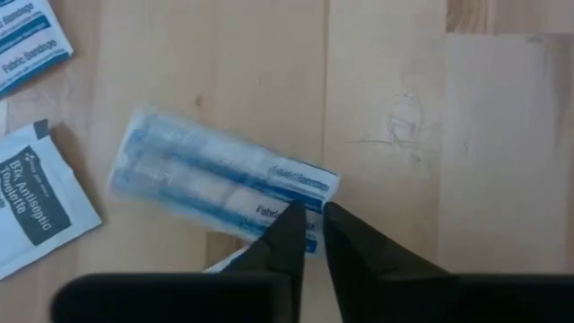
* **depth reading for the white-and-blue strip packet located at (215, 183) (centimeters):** 11
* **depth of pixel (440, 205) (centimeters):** 10
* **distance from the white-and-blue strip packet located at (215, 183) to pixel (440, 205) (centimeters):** 8
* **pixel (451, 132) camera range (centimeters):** 10
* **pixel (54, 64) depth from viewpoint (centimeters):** 12
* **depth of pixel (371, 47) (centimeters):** 11
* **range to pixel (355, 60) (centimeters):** 11
